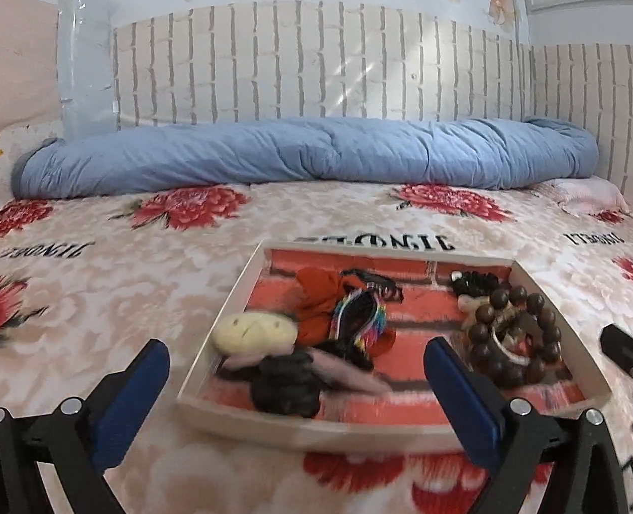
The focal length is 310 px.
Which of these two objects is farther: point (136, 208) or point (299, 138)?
point (299, 138)

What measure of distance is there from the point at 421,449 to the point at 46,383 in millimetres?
298

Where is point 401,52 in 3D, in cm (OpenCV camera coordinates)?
(34.9, -79.9, 99.7)

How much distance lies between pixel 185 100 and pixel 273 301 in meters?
1.038

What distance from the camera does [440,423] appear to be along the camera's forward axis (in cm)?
18.4

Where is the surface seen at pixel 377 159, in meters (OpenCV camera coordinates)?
(0.154, -0.244, 0.744)

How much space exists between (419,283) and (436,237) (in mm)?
158

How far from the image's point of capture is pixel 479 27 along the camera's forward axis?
94.1 cm

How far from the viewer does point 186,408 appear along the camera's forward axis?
15.9 centimetres

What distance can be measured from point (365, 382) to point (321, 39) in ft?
3.839

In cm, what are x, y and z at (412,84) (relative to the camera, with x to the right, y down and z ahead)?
(39.4, -68.5, 106.1)

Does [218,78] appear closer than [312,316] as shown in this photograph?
No

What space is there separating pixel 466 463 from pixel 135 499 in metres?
0.211

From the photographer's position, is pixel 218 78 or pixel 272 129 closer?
pixel 272 129

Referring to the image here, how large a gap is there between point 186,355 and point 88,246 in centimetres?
34.0

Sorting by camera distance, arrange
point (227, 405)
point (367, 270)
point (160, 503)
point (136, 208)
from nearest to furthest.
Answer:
point (160, 503) → point (227, 405) → point (367, 270) → point (136, 208)

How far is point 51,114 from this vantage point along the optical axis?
768mm

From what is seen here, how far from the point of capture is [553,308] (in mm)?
260

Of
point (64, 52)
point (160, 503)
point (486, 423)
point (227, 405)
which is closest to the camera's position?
point (486, 423)

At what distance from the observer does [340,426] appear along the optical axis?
154mm

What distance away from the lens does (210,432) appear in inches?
6.88

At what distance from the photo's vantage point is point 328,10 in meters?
0.899

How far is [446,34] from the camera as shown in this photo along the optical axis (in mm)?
964
